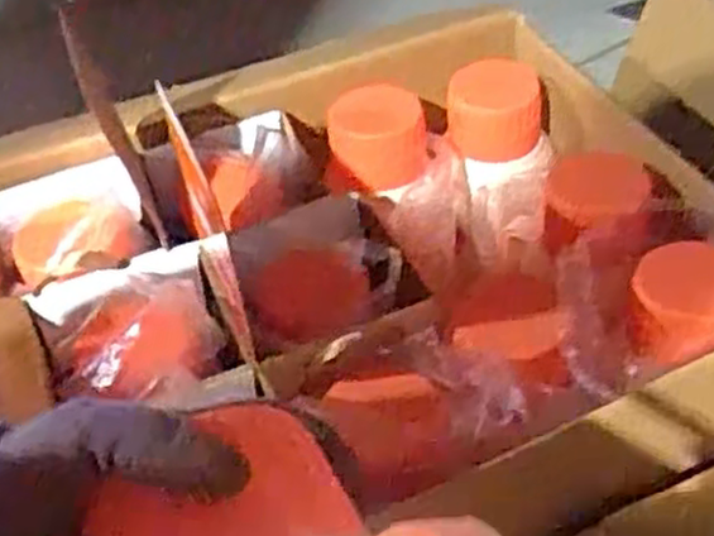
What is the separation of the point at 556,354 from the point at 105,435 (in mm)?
405

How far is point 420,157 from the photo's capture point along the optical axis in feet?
3.20

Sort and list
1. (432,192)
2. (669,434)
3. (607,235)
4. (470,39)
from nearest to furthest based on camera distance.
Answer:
(669,434), (607,235), (432,192), (470,39)

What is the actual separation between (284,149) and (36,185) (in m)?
0.22

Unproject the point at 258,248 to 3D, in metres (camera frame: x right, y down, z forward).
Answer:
(-0.081, -0.016, 0.817)

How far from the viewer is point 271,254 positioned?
32.11 inches

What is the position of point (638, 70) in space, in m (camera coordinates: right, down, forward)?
(0.314, -0.220, 1.071)

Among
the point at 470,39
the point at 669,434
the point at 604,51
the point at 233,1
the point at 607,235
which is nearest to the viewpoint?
the point at 669,434

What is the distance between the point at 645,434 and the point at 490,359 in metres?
0.12

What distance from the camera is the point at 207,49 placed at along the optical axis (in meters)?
1.40

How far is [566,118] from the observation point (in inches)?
38.63

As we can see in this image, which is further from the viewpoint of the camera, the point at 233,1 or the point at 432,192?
the point at 233,1

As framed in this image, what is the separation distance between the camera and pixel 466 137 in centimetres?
97.3

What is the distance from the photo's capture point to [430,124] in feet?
3.19

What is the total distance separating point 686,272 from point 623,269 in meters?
0.05

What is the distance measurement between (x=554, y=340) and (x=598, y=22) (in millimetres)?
987

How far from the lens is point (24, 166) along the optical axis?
89.3 cm

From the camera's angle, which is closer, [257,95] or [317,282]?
[317,282]

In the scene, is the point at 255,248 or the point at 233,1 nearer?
the point at 255,248

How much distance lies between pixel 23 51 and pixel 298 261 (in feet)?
3.45

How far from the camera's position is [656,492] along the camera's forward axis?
0.66 m

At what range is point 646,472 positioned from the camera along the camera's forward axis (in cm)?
66.6

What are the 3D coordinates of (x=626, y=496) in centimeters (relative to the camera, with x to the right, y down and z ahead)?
(18.7, 15.9, 66.9)
